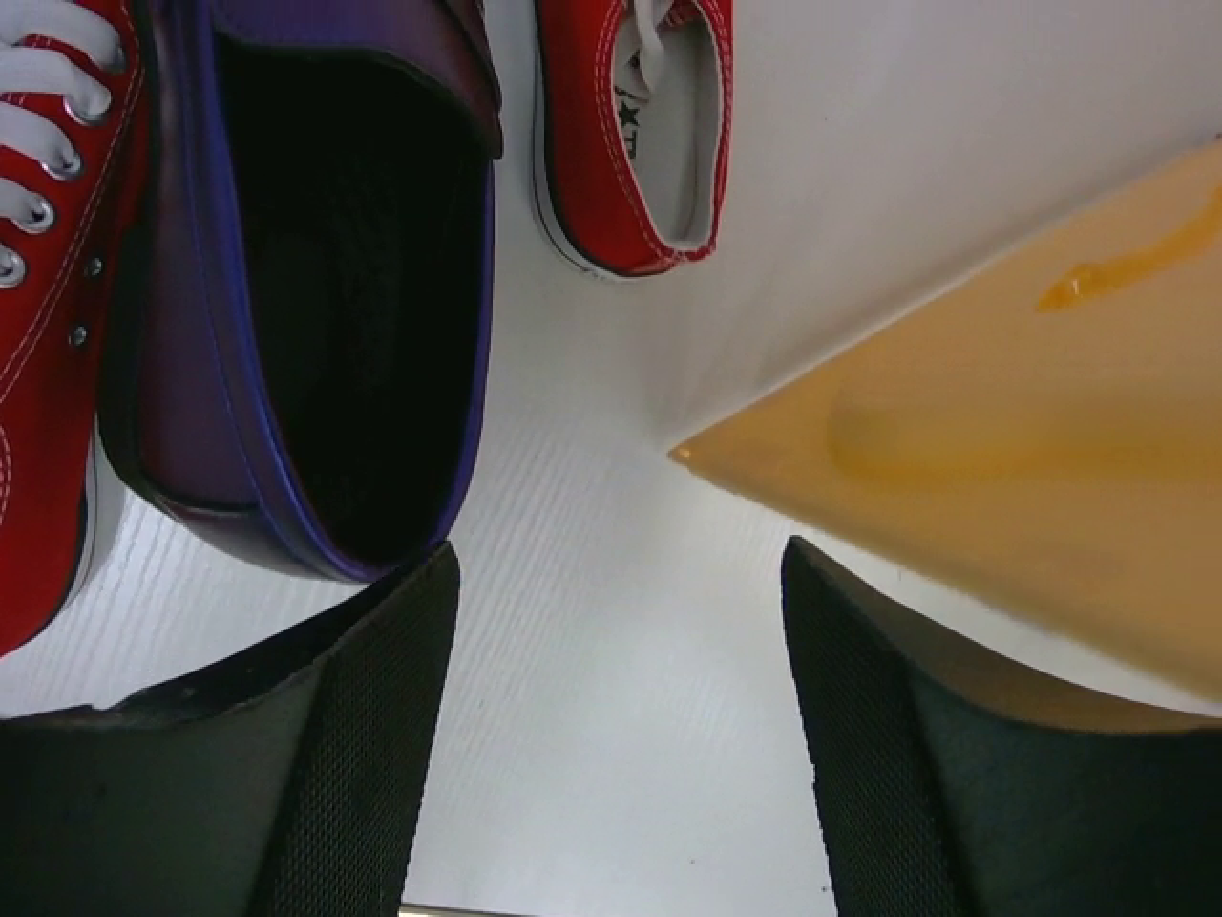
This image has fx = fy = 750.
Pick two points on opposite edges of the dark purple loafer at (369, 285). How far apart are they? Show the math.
Actual span ~ 8.2 cm
Edge pixels: (148, 264), (490, 298)
Span in the image = sqrt((490 - 148)**2 + (298 - 264)**2) = 344 px
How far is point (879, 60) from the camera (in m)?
0.323
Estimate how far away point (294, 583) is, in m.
0.276
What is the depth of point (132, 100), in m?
0.197
